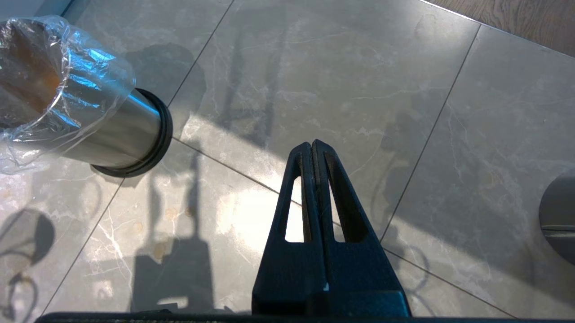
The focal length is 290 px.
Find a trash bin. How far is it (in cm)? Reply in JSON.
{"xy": [78, 115], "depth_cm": 42.8}
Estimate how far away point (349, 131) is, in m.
0.66
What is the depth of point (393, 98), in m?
0.66
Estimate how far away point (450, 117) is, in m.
0.65
